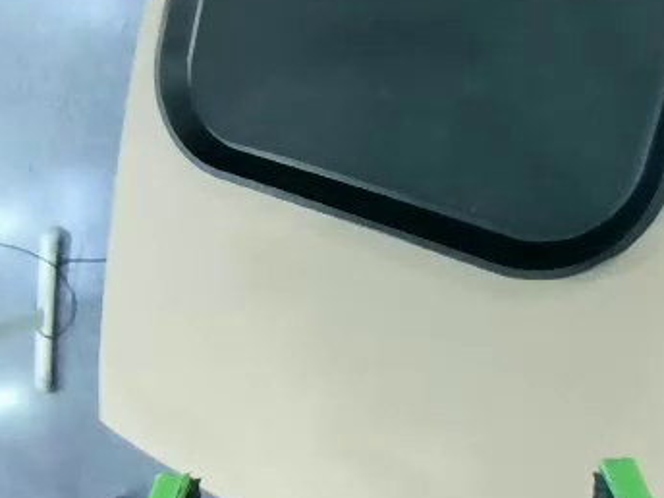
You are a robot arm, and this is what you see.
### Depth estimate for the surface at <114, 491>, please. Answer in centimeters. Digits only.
190

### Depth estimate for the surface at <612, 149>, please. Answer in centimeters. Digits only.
26

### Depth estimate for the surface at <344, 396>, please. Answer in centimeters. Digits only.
35

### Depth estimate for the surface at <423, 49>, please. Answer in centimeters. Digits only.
30

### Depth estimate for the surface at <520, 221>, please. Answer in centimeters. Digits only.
29

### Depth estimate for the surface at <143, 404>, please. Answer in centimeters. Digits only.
43

